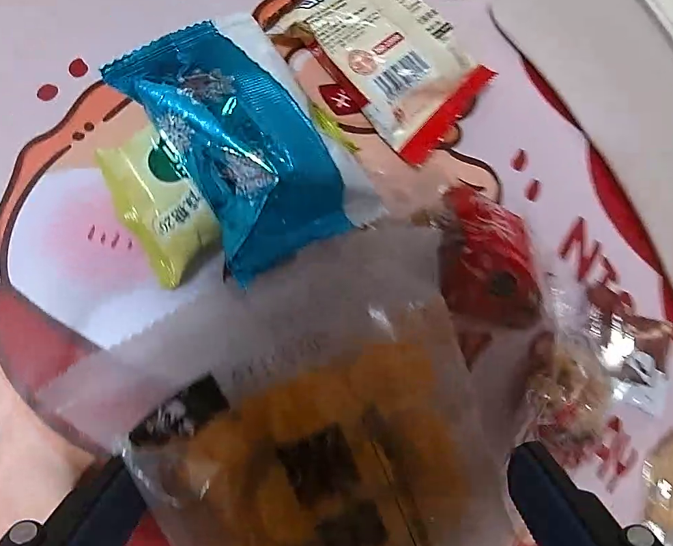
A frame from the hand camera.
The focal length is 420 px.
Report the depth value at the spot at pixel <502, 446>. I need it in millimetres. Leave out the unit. 145
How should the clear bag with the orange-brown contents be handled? Grip it gently to avoid crushing the contents.
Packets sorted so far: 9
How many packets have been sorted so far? 9 packets
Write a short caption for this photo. Several wrapped snacks lie on a surface printed with a cartoon design.
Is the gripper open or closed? The gripper is open, with its two fingers spread apart.
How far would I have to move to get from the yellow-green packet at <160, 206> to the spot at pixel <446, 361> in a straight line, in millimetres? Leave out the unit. 89
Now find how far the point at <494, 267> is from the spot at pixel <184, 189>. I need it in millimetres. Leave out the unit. 93
